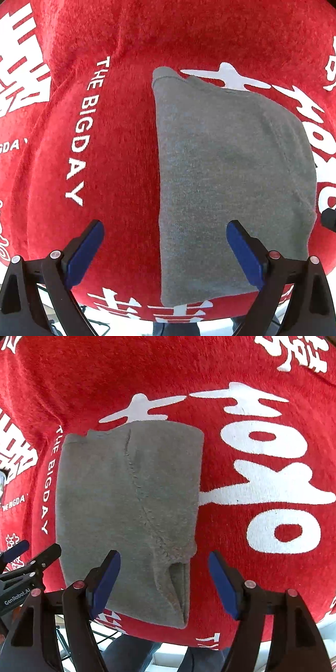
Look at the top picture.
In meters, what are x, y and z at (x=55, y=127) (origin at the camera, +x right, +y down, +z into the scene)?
(-0.244, -0.091, 0.274)

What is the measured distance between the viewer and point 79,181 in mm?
230

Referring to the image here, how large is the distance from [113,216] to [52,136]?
22.2cm

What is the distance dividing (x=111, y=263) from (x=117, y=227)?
62mm

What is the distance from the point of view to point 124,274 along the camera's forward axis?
197 millimetres

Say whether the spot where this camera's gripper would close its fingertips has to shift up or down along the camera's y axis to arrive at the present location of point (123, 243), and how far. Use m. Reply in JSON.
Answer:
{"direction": "down", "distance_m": 0.068}

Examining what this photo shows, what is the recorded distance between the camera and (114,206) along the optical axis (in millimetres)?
217

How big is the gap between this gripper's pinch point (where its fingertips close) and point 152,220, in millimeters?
89

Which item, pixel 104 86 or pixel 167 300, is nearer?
pixel 167 300

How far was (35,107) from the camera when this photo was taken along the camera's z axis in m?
0.307

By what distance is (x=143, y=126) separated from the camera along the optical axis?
24.7 cm

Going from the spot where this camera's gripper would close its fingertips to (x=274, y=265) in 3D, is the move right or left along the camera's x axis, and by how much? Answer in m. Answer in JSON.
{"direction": "right", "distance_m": 0.058}

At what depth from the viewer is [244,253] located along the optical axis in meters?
0.076

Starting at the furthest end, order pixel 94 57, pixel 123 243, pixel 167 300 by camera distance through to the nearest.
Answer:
pixel 94 57, pixel 123 243, pixel 167 300

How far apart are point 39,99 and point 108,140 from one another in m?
0.322

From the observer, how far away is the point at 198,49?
0.865 feet

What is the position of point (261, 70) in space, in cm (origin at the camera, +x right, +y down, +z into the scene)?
(22.2, -23.4, 27.6)

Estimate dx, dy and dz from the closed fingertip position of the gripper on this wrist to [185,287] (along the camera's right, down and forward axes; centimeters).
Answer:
(2.6, 9.5, 1.6)

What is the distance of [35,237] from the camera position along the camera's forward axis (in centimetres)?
21.3

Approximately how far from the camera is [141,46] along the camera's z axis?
0.857ft

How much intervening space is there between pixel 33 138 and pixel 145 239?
348 millimetres

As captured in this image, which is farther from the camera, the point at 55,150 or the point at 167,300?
the point at 55,150

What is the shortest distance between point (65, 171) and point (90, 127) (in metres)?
0.092

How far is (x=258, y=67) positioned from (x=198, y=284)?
43.3 centimetres

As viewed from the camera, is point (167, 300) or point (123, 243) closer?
point (167, 300)

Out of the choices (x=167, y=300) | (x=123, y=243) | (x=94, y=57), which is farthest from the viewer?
(x=94, y=57)

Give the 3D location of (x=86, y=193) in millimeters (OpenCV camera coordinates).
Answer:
(-127, 39, 224)
